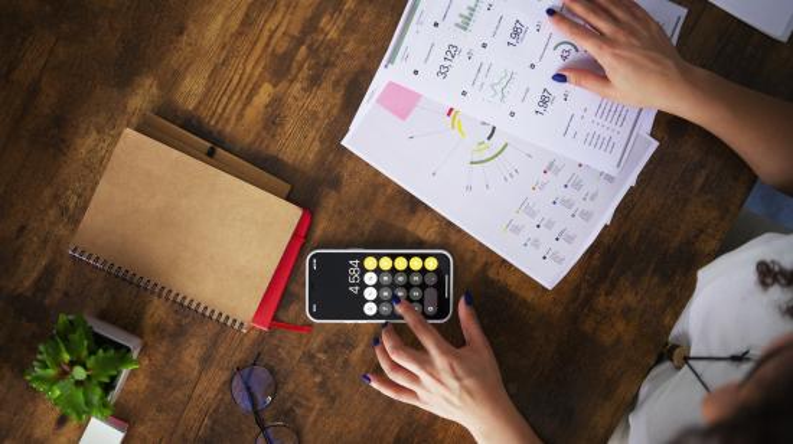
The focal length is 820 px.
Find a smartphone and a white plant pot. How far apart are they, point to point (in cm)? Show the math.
Smartphone: pixel (378, 284), depth ≈ 83.3 cm
White plant pot: pixel (123, 342), depth ≈ 79.7 cm
Gap across the image ≈ 25.4 cm
Depth gap = 83.3 - 79.7 = 3.6 cm
Distance = √(gap across the image² + depth gap²) = √(25.4² + 3.6²) = 25.7 cm
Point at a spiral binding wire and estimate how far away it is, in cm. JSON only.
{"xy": [156, 289], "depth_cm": 80.7}
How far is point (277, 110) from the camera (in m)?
0.822
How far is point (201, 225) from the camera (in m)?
0.806
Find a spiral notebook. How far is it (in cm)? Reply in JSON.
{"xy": [191, 234], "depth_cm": 80.5}
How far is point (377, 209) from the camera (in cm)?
83.2
